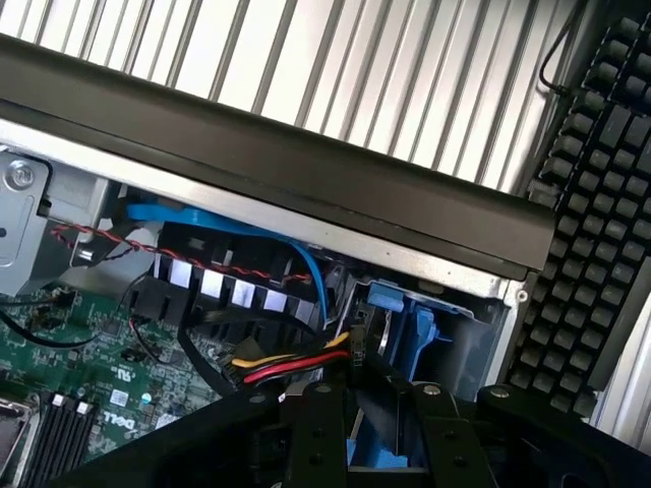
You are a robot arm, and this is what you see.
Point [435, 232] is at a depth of 17 cm.
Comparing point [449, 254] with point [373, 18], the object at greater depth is point [373, 18].
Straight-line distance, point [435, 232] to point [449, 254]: 1 cm.
